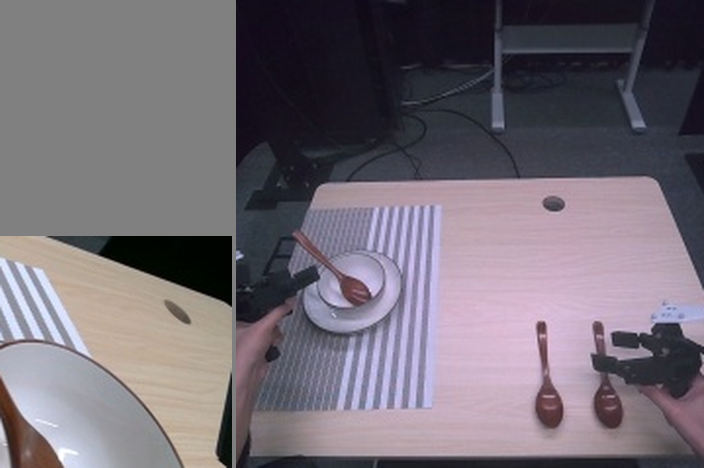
Operator: Let me check the distance from pixel (188, 448) to pixel (86, 266). Answer in mm.
Robot: Looks like 261 mm.
Operator: Let me check the distance from pixel (0, 392) to pixel (199, 459). Answer in mm.
Robot: Looks like 263 mm.
Operator: Let me check the distance from pixel (172, 457) to pixel (139, 345). Answer in mm.
Robot: Looks like 257 mm.
Operator: Please compare pixel (188, 448) and pixel (172, 457) and say which is nearer to the camera.
Robot: Pixel (172, 457), I think.
Operator: What's the distance from my viewpoint to pixel (139, 345)? Answer in mm.
Robot: Approximately 462 mm.
